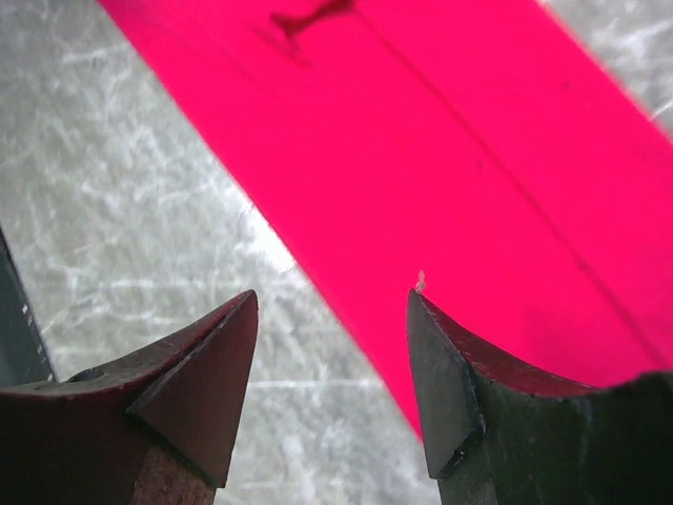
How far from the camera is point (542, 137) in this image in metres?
0.275

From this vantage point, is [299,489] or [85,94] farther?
[85,94]

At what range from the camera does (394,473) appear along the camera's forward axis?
0.294m

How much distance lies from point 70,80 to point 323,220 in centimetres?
26.1

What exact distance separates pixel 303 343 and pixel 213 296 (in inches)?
3.17

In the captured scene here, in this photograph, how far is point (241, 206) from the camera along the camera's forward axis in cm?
32.1

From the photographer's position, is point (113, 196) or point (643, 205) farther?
point (113, 196)

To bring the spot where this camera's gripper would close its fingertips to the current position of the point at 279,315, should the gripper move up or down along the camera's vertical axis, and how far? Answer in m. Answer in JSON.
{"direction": "down", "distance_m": 0.030}

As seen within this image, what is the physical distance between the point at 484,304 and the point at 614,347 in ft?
0.280

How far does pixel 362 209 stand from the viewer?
0.297 metres

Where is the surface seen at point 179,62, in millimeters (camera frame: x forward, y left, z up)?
(330, 133, 151)

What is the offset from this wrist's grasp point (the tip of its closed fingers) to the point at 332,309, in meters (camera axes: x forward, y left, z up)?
(0.152, 0.003, -0.025)

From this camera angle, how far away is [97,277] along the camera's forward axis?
1.131 feet

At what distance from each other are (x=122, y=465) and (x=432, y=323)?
7.5 cm

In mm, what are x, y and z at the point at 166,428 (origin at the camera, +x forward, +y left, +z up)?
(76, 33, -33)

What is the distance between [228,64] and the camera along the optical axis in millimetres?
319

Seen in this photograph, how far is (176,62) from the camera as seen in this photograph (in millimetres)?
331

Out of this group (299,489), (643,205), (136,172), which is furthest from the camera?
(136,172)

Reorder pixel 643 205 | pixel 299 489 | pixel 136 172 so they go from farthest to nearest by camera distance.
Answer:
pixel 136 172, pixel 299 489, pixel 643 205

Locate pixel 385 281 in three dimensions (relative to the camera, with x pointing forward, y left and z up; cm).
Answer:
(29.2, -2.9, -2.2)

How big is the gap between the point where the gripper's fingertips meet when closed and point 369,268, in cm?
14.7

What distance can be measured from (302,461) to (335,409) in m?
0.048

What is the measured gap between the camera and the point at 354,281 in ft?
0.972

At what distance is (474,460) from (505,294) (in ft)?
0.731

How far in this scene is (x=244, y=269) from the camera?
31.9cm

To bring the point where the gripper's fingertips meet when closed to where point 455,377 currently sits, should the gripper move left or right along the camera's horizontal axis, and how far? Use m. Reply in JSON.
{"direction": "right", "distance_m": 0.027}

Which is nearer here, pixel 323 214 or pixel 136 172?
pixel 323 214
